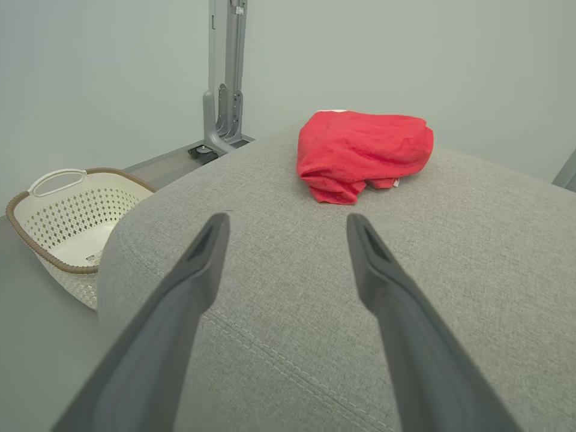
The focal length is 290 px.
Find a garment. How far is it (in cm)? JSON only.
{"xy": [366, 150], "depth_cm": 32.3}
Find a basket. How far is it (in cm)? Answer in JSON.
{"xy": [75, 216], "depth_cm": 68.0}
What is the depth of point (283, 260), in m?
0.247
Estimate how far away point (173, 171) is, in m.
0.965
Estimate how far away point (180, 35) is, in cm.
76.8
